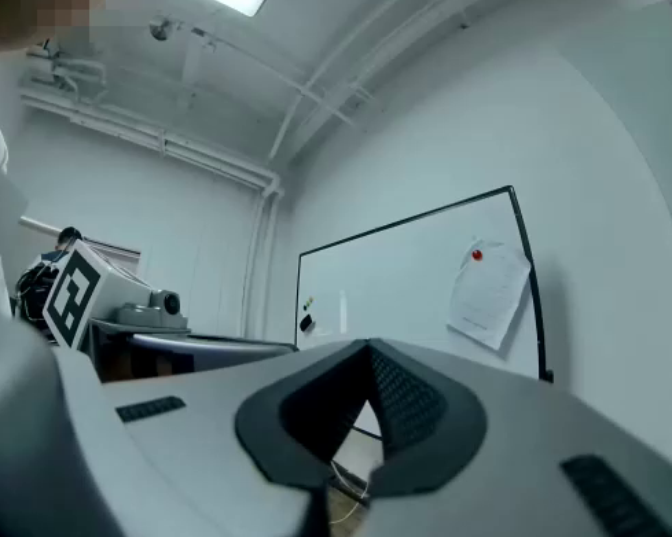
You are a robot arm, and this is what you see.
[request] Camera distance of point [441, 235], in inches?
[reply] 26in
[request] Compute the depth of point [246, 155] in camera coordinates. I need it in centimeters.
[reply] 214cm
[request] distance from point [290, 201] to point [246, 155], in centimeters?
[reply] 77cm
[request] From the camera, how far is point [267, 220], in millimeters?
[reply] 2419mm
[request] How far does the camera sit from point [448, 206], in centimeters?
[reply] 65cm
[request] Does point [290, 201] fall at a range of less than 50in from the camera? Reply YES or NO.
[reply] NO
